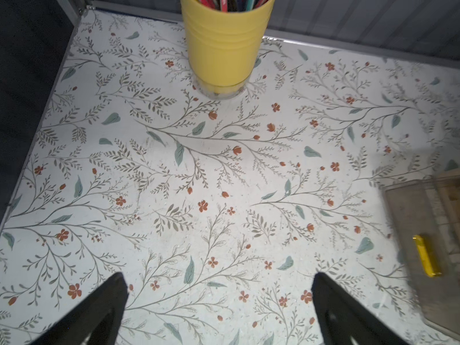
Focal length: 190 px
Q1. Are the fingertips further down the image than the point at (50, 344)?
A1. no

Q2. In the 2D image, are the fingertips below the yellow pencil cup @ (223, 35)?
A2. yes

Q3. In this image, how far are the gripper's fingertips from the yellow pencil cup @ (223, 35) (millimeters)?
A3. 231 millimeters

